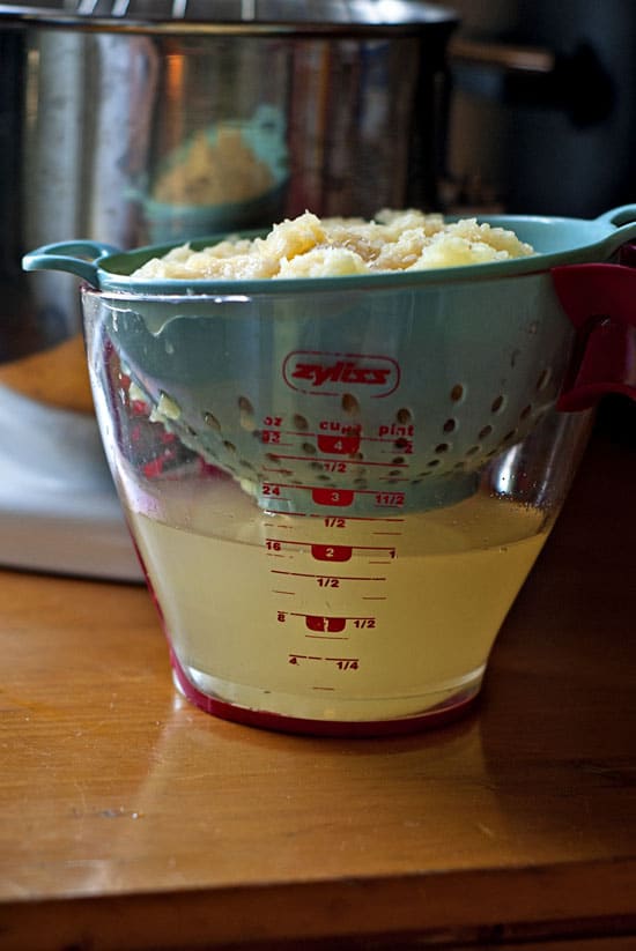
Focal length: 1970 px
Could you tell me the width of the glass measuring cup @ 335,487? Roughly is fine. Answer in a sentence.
The true width of the glass measuring cup @ 335,487 is 5 inches.
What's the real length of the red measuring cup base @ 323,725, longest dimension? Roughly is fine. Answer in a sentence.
At full length, the red measuring cup base @ 323,725 measures close to 4 inches.
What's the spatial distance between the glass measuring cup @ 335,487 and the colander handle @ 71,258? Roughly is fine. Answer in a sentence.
Between the glass measuring cup @ 335,487 and the colander handle @ 71,258, the distance is 4 inches.
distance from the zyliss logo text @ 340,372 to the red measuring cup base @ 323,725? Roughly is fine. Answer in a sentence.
distance from the zyliss logo text @ 340,372 to the red measuring cup base @ 323,725 is roughly 5 inches
